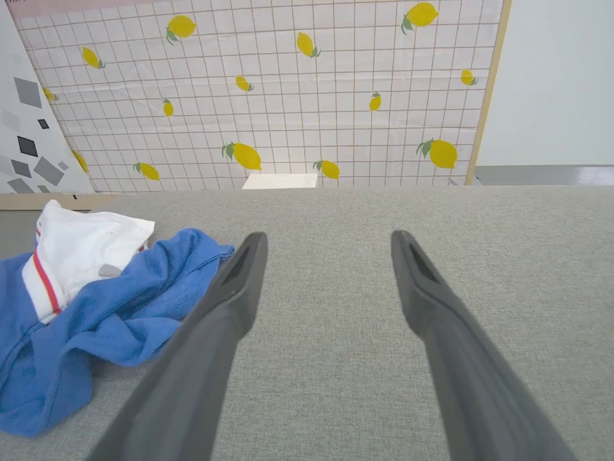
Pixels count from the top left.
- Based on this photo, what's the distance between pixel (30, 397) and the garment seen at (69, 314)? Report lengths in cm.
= 6.8
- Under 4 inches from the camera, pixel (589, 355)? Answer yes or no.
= No
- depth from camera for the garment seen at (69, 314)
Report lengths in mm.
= 214
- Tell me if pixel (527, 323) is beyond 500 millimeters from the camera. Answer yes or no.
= No
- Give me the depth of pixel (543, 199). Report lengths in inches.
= 15.4
